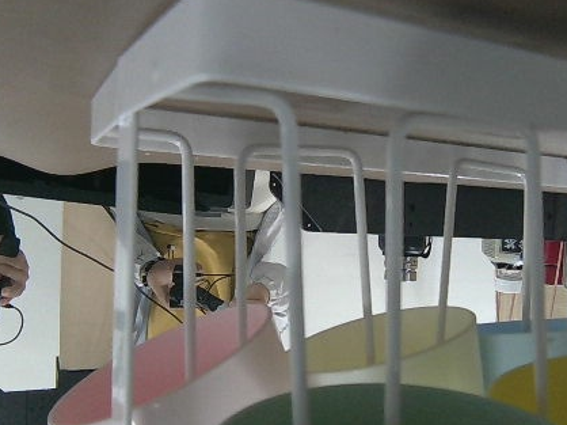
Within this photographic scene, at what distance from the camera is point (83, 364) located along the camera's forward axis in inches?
40.69

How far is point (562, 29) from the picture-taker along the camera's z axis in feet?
0.358

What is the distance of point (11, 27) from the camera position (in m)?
0.133

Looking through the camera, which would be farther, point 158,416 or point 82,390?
point 82,390

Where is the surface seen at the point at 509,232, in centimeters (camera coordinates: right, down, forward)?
(20.9, 1.9, 57.0)

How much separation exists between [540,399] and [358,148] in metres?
0.128

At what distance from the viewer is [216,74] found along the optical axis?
0.096 meters

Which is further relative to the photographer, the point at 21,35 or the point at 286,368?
the point at 286,368

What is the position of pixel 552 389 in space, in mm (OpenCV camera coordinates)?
(77, 51, 173)

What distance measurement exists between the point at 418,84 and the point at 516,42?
0.081ft

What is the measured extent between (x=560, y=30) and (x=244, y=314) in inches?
5.24

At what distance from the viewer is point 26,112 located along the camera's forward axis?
9.68 inches

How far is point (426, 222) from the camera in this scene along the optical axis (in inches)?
21.81

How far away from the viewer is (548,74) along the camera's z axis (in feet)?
0.392

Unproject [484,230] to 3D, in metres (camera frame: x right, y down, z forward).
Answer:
(0.183, 0.016, 0.560)

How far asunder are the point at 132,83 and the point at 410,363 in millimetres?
122

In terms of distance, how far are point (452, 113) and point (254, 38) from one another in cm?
3.8

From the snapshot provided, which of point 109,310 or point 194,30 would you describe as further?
point 109,310

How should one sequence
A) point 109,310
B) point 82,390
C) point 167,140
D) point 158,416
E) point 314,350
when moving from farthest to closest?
point 109,310 → point 314,350 → point 82,390 → point 167,140 → point 158,416

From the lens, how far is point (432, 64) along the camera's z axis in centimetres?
10.8

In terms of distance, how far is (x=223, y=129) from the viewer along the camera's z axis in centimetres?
23.0

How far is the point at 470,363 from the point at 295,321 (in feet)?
0.358

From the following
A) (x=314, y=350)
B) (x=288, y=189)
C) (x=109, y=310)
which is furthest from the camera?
(x=109, y=310)
